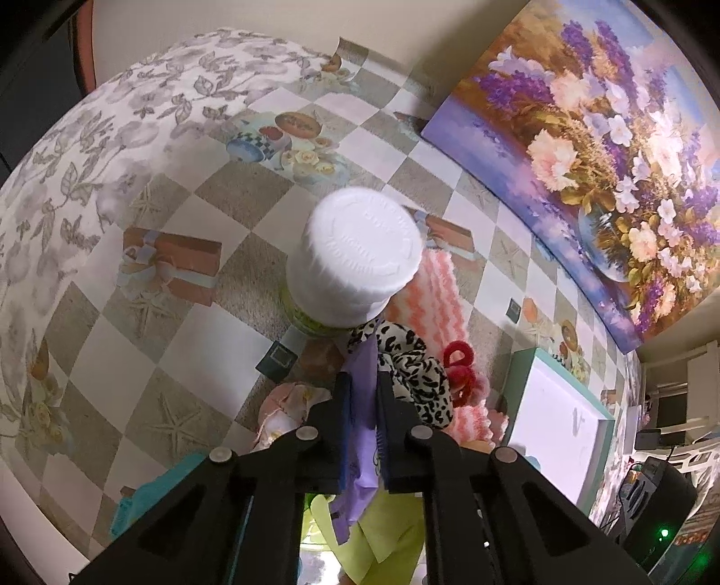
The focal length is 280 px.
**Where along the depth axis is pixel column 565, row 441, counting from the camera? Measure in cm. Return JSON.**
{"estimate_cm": 25.6}

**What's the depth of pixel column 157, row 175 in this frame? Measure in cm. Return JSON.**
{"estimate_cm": 17.8}

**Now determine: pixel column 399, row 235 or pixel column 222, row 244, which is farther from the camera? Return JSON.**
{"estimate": "pixel column 222, row 244"}

